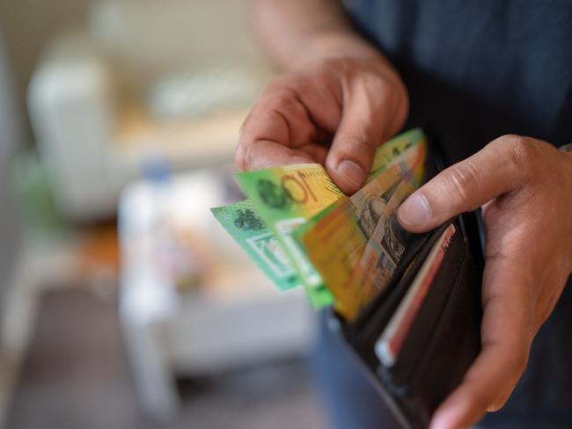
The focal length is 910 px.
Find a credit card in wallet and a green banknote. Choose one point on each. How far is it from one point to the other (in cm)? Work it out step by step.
Credit card in wallet: pixel (412, 302), depth: about 44.3 cm
Green banknote: pixel (292, 211), depth: about 44.9 cm
Gap across the image: about 7.3 cm
Depth gap = 44.9 - 44.3 = 0.6 cm
Total distance = sqrt(gap across the image^2 + depth gap^2) = sqrt(7.3^2 + 0.6^2) = 7.3 cm
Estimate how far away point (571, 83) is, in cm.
55.6
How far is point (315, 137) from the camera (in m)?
0.606
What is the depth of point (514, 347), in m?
0.451
